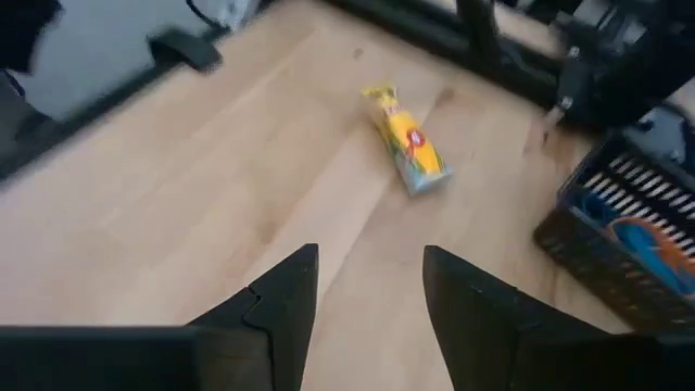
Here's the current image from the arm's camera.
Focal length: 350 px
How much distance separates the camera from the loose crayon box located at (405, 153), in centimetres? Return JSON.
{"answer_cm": 25.9}
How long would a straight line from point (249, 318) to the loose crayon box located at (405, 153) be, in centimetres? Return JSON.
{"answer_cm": 21.5}
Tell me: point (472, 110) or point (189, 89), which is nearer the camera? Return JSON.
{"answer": "point (189, 89)"}
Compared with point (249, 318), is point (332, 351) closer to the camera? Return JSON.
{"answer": false}
